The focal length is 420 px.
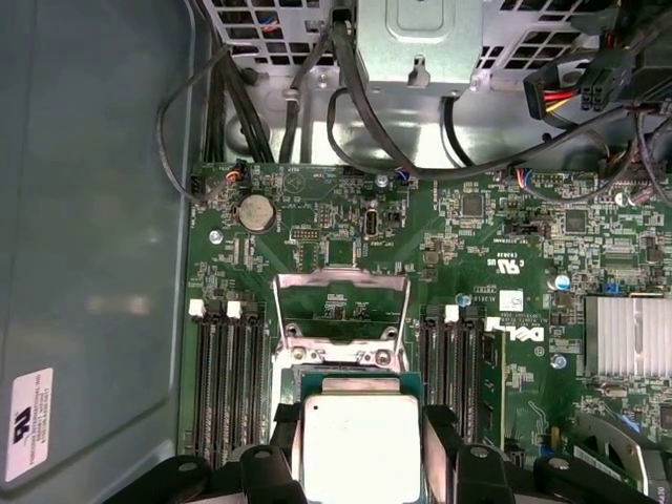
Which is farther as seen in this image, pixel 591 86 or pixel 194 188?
pixel 194 188

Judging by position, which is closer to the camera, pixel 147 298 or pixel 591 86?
pixel 591 86

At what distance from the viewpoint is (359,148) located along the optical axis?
10.03 inches

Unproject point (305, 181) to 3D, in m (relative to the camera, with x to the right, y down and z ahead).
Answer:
(-0.018, -0.044, 0.241)

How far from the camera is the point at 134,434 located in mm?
191

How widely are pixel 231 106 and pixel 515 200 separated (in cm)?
18.1

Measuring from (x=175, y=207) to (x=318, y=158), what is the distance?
8.9 centimetres

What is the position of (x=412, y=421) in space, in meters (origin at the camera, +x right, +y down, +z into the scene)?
(0.027, 0.057, 0.145)

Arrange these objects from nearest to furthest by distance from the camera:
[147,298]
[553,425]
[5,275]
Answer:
1. [5,275]
2. [147,298]
3. [553,425]

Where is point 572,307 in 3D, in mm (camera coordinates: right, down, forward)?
(132, 28, 230)

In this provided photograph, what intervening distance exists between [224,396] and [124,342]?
73mm

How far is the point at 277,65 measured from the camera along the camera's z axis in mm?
251

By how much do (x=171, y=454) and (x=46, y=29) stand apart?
0.208 m

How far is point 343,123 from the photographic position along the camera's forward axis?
25.6cm

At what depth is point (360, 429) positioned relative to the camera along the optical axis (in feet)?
0.477

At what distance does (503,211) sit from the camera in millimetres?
236

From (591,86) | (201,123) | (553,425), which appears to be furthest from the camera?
(201,123)

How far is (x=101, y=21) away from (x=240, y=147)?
0.374ft

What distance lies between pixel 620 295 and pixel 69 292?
0.263m

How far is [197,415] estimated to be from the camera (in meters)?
0.231

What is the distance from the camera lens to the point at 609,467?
17.3 cm

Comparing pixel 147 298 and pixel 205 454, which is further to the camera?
pixel 205 454

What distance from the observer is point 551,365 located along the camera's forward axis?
228 mm
